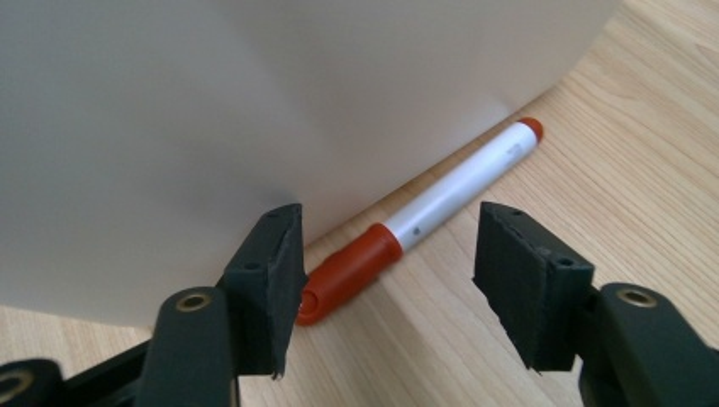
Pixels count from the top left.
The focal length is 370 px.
Find the distance between pixel column 477, row 324 and the camera.
Close to 138mm.
Tell me the distance between the camera and the red-capped marker at column 429, row 217.
About 142mm from the camera.
What is the direct line distance between the red-capped marker at column 429, row 217 and pixel column 477, row 324?
I get 44mm.
